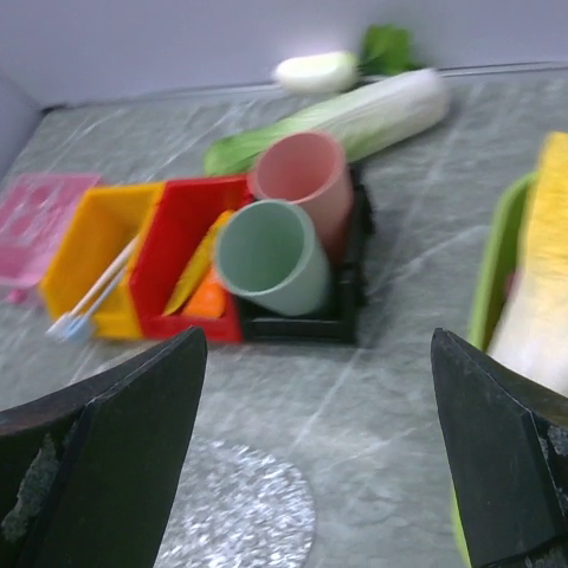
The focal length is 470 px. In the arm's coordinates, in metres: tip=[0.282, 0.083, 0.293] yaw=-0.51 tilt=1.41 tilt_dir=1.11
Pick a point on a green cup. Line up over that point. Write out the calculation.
Green cup: pixel (270, 259)
Going straight down, the gripper lands at: (431, 471)
Error right in the image ≈ -0.121 m
Error up in the image ≈ 0.177 m
Image right, in the arm's axes = (cos(yaw), sin(yaw)) = (cos(-0.51), sin(-0.51)) = (0.873, -0.488)
Image up, in the arm's axes = (-sin(yaw), cos(yaw)) = (0.488, 0.873)
Move = error right · image right + error up · image up = -0.121 · (0.873, -0.488) + 0.177 · (0.488, 0.873) = (-0.019, 0.214) m
New position = tip + move = (0.282, 0.083) + (-0.019, 0.214) = (0.263, 0.297) m
Distance to move = √((-0.019)² + 0.214²) = 0.215 m
Already lined up (within 0.02 m)? 0.215 ≥ 0.02, so no
